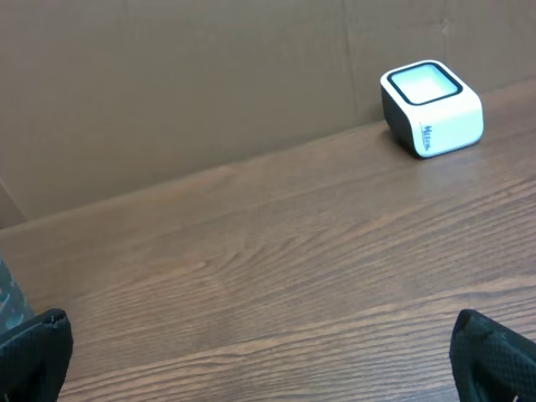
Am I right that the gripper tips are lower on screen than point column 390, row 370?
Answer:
No
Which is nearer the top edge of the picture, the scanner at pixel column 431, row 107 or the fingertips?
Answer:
The scanner at pixel column 431, row 107
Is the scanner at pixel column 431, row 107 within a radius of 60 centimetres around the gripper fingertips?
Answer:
Yes
